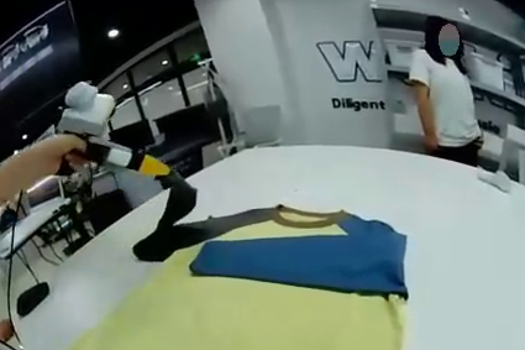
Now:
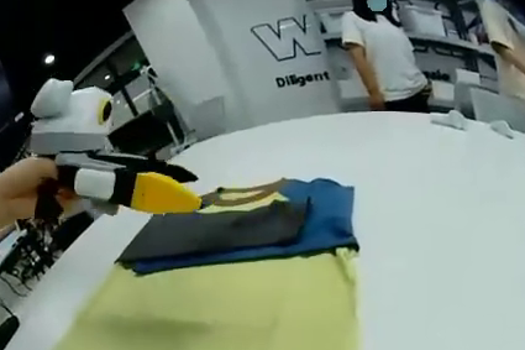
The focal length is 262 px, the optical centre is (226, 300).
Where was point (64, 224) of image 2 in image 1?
[98, 198]
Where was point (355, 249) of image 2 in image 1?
[404, 297]
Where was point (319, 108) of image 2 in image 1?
[371, 137]
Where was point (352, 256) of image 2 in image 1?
[402, 303]
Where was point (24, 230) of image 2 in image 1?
[67, 199]
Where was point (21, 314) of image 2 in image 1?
[52, 282]
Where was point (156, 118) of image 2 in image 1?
[208, 112]
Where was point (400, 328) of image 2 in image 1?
out of view
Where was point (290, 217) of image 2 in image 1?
[349, 252]
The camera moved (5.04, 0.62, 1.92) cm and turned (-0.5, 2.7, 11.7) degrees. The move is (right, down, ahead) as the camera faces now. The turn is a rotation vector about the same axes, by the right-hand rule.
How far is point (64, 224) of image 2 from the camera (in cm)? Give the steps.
Same point in image 1: (98, 198)
Lens distortion: too large to triangulate
Estimated depth ≈ 228.1 cm
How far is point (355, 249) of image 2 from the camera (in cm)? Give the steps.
Same point in image 1: (404, 297)
Lens distortion: too large to triangulate
Estimated depth ≈ 22.5 cm
